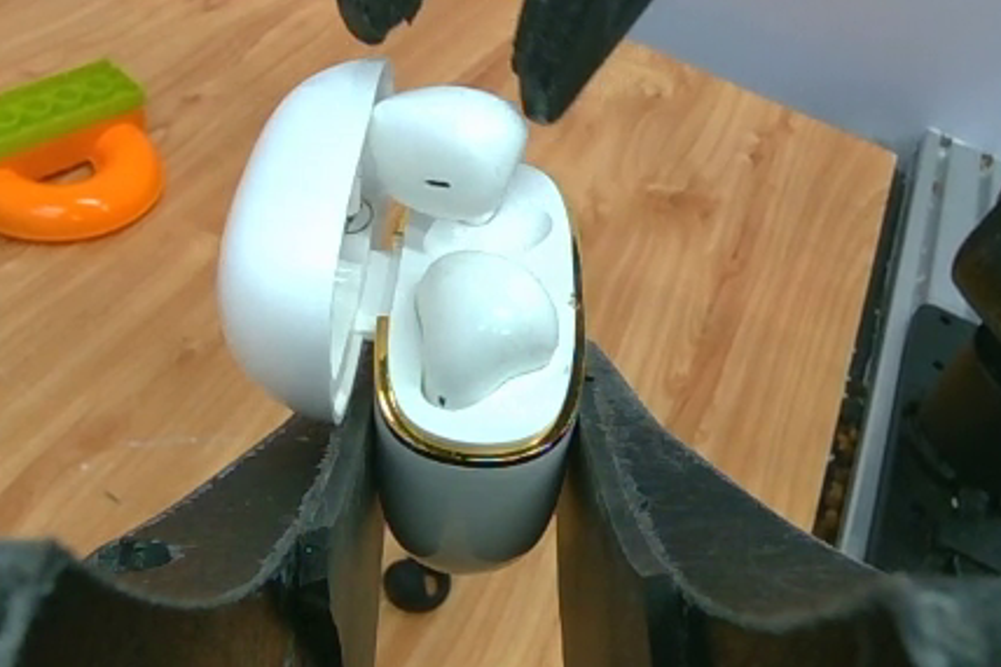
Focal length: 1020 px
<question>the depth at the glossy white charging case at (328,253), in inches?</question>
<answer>3.9 inches</answer>
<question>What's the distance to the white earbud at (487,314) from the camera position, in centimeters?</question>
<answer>10.3 centimeters</answer>
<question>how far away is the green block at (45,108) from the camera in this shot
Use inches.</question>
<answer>18.2 inches</answer>
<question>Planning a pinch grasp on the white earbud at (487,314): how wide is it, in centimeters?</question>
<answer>1.4 centimeters</answer>
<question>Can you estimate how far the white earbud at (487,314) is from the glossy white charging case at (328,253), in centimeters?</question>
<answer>1.7 centimeters</answer>
